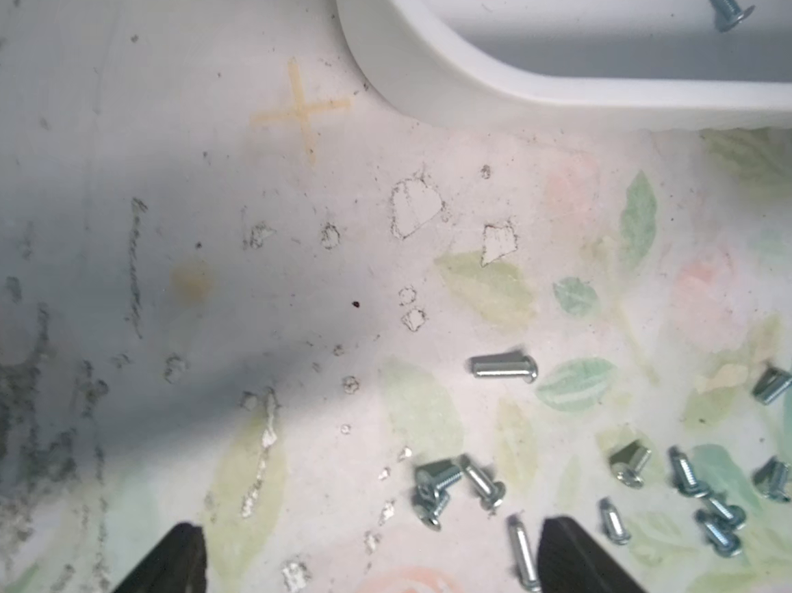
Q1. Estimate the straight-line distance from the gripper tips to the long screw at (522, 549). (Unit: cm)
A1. Approximately 11.5 cm.

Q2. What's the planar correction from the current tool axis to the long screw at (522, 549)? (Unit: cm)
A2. Right: 5.7 cm; down: 8.6 cm.

